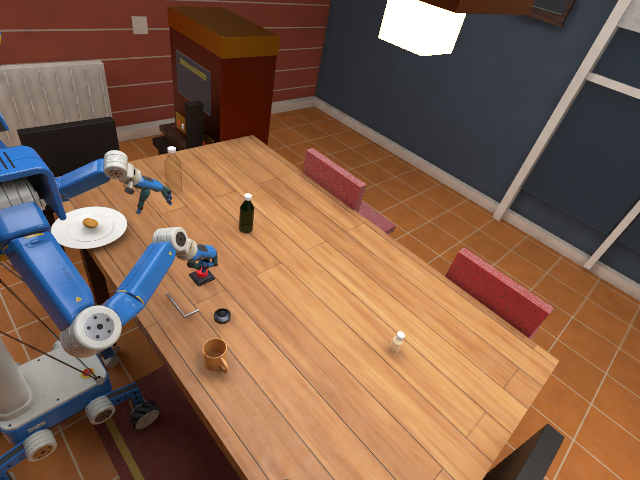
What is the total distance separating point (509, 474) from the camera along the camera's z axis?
104.5cm

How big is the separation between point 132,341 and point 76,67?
86.40 inches

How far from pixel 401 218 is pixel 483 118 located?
1.223 m

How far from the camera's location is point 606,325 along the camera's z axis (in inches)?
110.19

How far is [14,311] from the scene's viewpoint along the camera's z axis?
6.696ft

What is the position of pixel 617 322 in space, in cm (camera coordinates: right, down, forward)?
(217.5, 60.3, 284.5)

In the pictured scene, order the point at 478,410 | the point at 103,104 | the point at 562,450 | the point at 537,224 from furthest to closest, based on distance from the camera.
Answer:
the point at 537,224
the point at 103,104
the point at 562,450
the point at 478,410

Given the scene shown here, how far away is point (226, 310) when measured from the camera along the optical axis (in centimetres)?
132.4

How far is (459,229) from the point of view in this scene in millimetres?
3399

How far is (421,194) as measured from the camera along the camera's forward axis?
12.270ft

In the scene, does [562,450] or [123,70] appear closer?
[562,450]

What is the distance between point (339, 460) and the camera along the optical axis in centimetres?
105.1

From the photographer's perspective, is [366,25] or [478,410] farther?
[366,25]

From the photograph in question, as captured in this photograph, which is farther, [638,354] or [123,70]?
[123,70]

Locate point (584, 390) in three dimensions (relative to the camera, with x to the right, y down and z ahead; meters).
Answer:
(1.580, 0.899, 2.324)

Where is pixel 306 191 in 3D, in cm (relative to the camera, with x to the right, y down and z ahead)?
(-7.0, -25.2, 202.2)

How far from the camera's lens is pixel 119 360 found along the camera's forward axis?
6.374 feet

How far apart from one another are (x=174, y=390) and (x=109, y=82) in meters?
2.662

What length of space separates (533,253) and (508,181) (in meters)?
0.705

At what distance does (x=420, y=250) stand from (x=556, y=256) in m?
1.279

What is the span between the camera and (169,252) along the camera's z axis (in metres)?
1.034

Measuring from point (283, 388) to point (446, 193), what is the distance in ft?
10.265

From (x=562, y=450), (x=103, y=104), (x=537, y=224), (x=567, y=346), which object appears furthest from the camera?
(x=537, y=224)
